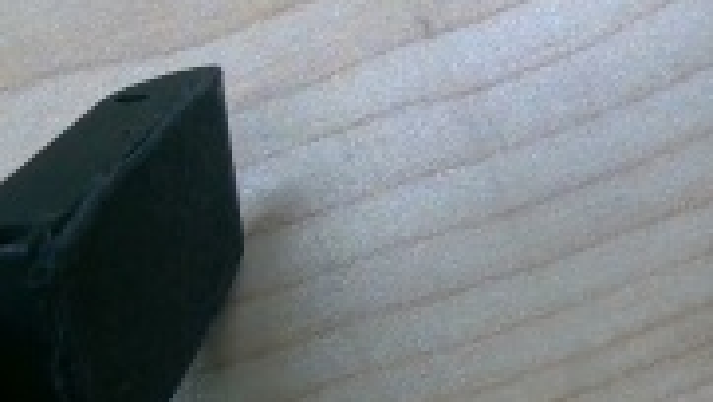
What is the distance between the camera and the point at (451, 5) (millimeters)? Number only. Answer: 113
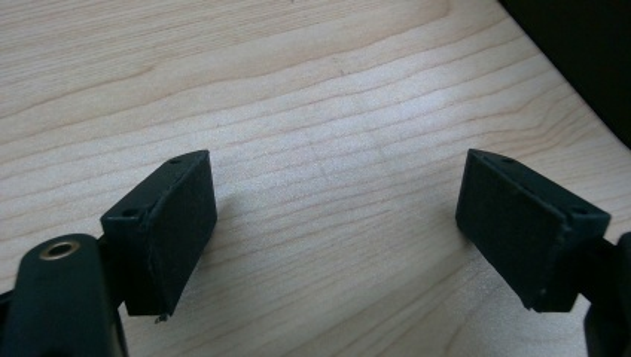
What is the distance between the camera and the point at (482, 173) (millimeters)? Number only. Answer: 78
